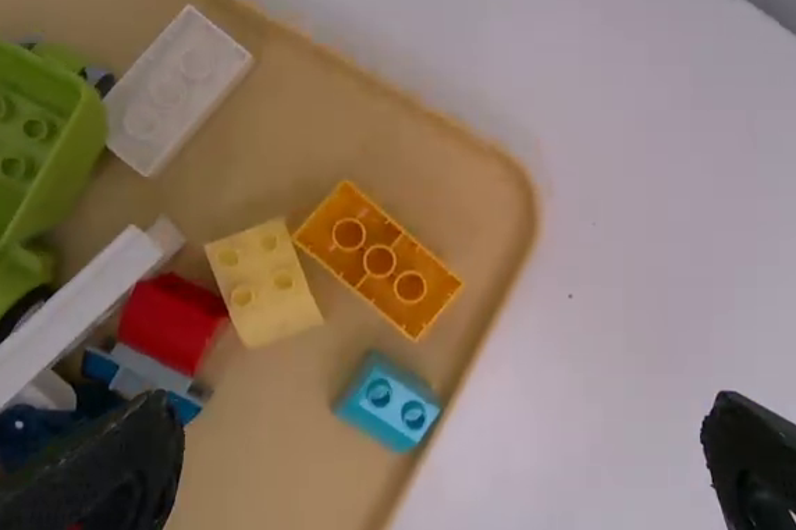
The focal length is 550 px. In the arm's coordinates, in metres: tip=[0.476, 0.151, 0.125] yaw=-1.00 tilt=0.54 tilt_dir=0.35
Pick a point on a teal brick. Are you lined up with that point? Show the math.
Teal brick: at (390, 402)
Where the gripper would land: (396, 334)
Error right in the image ≈ -0.003 m
Error up in the image ≈ -0.025 m
Image right, in the arm's axes = (cos(yaw), sin(yaw)) = (cos(-1.00), sin(-1.00)) = (0.540, -0.841)
Image up, in the arm's axes = (-sin(yaw), cos(yaw)) = (0.841, 0.540)
Move = error right × image right + error up × image up = -0.003 × (0.540, -0.841) + (-0.025) × (0.841, 0.540) = (-0.023, -0.011) m
Target = tip + move = (0.476, 0.151) + (-0.023, -0.011) = (0.453, 0.140) m
Distance to move = √((-0.023)² + (-0.011)²) = 0.025 m
Lined up (within 0.02 m)? 0.025 ≥ 0.02, so no
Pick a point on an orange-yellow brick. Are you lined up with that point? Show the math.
Orange-yellow brick: at (379, 262)
Where the gripper would land: (396, 334)
Error right in the image ≈ -0.007 m
Error up in the image ≈ 0.030 m
Image right, in the arm's axes = (cos(yaw), sin(yaw)) = (cos(-1.00), sin(-1.00)) = (0.540, -0.841)
Image up, in the arm's axes = (-sin(yaw), cos(yaw)) = (0.841, 0.540)
Move = error right × image right + error up × image up = -0.007 × (0.540, -0.841) + 0.030 × (0.841, 0.540) = (0.021, 0.022) m
Target = tip + move = (0.476, 0.151) + (0.021, 0.022) = (0.497, 0.173) m
Distance to move = √(0.021² + 0.022²) = 0.030 m
Lined up (within 0.02 m)? 0.030 ≥ 0.02, so no
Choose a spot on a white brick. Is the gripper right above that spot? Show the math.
White brick: at (177, 92)
Where the gripper would land: (396, 334)
Error right in the image ≈ -0.088 m
Error up in the image ≈ 0.098 m
Image right, in the arm's axes = (cos(yaw), sin(yaw)) = (cos(-1.00), sin(-1.00)) = (0.540, -0.841)
Image up, in the arm's axes = (-sin(yaw), cos(yaw)) = (0.841, 0.540)
Move = error right × image right + error up × image up = -0.088 × (0.540, -0.841) + 0.098 × (0.841, 0.540) = (0.035, 0.127) m
Target = tip + move = (0.476, 0.151) + (0.035, 0.127) = (0.511, 0.278) m
Distance to move = √(0.035² + 0.127²) = 0.132 m
Lined up (within 0.02 m)? 0.132 ≥ 0.02, so no
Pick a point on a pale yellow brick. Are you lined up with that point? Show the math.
Pale yellow brick: at (265, 283)
Where the gripper would land: (396, 334)
Error right in the image ≈ -0.052 m
Error up in the image ≈ 0.021 m
Image right, in the arm's axes = (cos(yaw), sin(yaw)) = (cos(-1.00), sin(-1.00)) = (0.540, -0.841)
Image up, in the arm's axes = (-sin(yaw), cos(yaw)) = (0.841, 0.540)
Move = error right × image right + error up × image up = -0.052 × (0.540, -0.841) + 0.021 × (0.841, 0.540) = (-0.010, 0.055) m
Target = tip + move = (0.476, 0.151) + (-0.010, 0.055) = (0.466, 0.206) m
Distance to move = √((-0.010)² + 0.055²) = 0.056 m
Lined up (within 0.02 m)? 0.056 ≥ 0.02, so no
